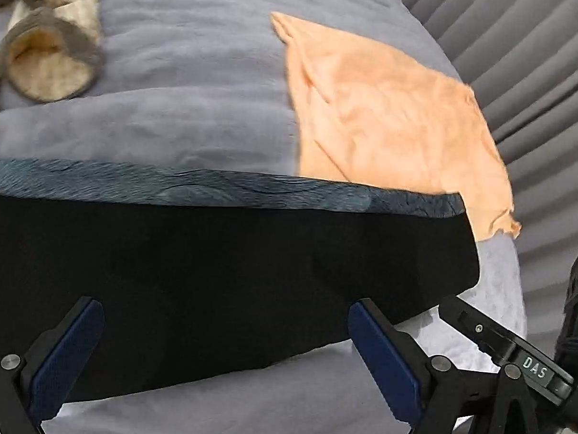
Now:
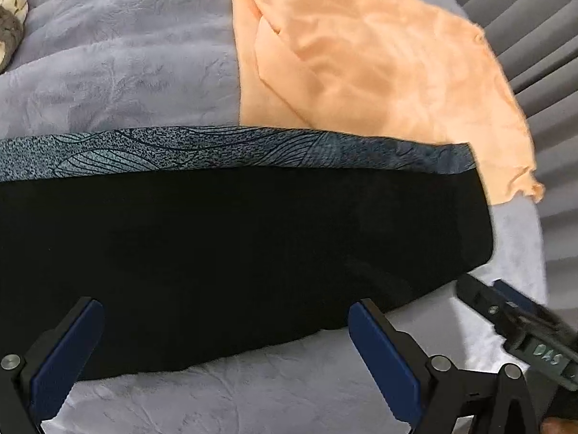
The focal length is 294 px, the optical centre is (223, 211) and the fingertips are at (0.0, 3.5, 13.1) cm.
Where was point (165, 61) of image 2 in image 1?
[244, 116]
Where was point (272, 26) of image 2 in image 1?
[323, 96]
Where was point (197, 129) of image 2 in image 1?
[274, 177]
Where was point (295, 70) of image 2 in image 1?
[339, 135]
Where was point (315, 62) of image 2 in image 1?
[352, 128]
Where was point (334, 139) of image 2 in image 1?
[367, 191]
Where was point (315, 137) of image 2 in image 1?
[353, 189]
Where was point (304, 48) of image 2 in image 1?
[344, 116]
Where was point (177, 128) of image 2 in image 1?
[258, 175]
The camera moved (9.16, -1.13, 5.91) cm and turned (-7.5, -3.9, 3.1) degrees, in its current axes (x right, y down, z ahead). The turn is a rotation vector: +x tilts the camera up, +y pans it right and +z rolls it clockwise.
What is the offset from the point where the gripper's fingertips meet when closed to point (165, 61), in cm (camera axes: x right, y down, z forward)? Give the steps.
Same point in image 1: (244, 116)
Lens distortion: too large to triangulate
Estimated depth ≈ 24.9 cm
Right of the camera ≈ -5.5 cm
Down from the camera ≈ -14.2 cm
From the fingertips = (right, down, depth) - fingertips = (-5.5, -14.2, 24.9) - (0.0, 3.5, 13.1) = (-5.5, -17.7, 11.8) cm
Is that point where the fingertips would close? no
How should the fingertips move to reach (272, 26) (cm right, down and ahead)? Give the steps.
Same point in image 1: (323, 96)
Lens distortion: significant, but it mostly cancels in the depth
Without the rotation = (323, 96) rotated by (7.5, 3.9, -3.1) degrees = (345, 39)
Shift in x = 345 - 272 = 73 px
Pixels from centre = 345 - 223 = 122 px
Depth = (focal length * move right - pixels from centre * move ahead) / shift = (294 * 9.16 - 122 * 5.91) / 73 = (2693.04 - 721.02) / 73 = 1972.02 / 73 = 27.0 cm
Right of the camera ≈ 5.4 cm
Down from the camera ≈ -20.1 cm
From the fingertips = (right, down, depth) - fingertips = (5.4, -20.1, 27.0) - (0.0, 3.5, 13.1) = (5.4, -23.6, 13.9) cm
Is that point where the fingertips would close? no
